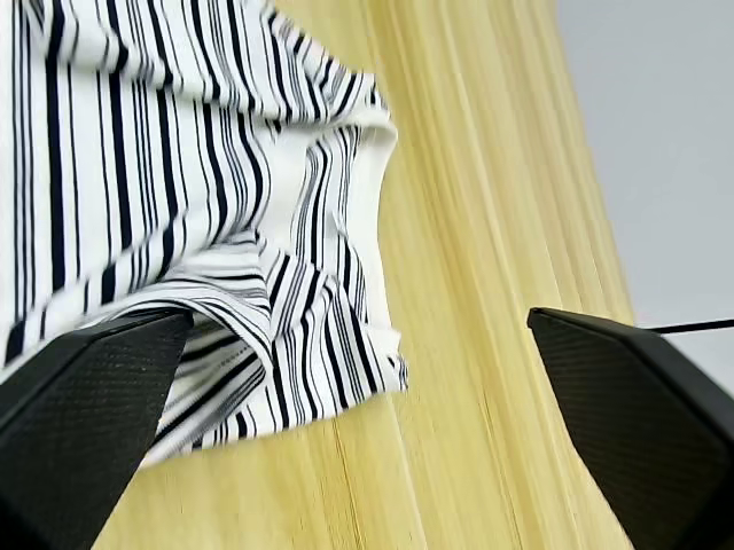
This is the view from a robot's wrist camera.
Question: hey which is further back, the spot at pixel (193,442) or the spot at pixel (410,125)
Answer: the spot at pixel (410,125)

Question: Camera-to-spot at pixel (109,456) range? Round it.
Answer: ~6 cm

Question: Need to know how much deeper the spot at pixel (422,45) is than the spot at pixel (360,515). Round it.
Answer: ~15 cm

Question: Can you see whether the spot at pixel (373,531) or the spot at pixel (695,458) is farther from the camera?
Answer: the spot at pixel (373,531)

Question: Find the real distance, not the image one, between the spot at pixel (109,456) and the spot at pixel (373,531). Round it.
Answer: ~16 cm

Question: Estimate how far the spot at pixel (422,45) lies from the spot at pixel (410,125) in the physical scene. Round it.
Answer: ~10 cm

